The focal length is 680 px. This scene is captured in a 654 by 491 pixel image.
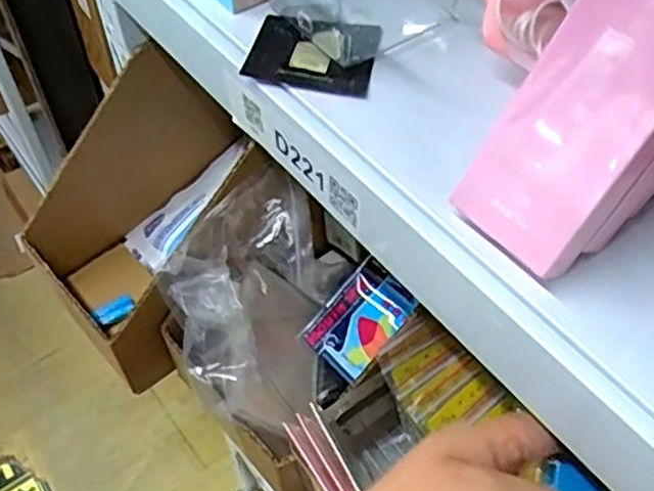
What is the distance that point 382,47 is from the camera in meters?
0.40

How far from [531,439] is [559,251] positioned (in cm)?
9.9

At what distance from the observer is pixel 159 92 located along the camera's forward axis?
0.59 m

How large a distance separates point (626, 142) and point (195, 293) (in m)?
0.32

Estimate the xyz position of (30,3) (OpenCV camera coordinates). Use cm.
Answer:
(-53.2, -43.3, 121.5)

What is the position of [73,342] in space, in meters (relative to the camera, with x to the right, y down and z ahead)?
(-0.682, 0.259, 1.826)

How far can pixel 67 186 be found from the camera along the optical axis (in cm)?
58.1

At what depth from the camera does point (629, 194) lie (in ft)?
0.93

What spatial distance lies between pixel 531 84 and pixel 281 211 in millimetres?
268

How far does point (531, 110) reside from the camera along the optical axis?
281 millimetres

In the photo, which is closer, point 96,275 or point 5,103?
point 96,275

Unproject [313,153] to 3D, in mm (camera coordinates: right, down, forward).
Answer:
(-8, -50, 372)

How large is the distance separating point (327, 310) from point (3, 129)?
44.79 inches

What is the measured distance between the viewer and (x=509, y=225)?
0.29 metres

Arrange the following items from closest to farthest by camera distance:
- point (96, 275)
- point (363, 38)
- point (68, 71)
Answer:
1. point (363, 38)
2. point (96, 275)
3. point (68, 71)

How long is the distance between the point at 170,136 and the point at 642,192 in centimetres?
44.7

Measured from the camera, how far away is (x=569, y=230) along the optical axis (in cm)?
27.4

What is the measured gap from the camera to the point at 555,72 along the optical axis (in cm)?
27.4

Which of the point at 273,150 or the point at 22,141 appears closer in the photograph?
the point at 273,150

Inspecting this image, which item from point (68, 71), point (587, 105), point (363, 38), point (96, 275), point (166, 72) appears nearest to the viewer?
point (587, 105)

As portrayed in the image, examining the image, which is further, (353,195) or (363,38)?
(363,38)

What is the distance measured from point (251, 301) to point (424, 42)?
9.44 inches

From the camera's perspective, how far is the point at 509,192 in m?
0.29
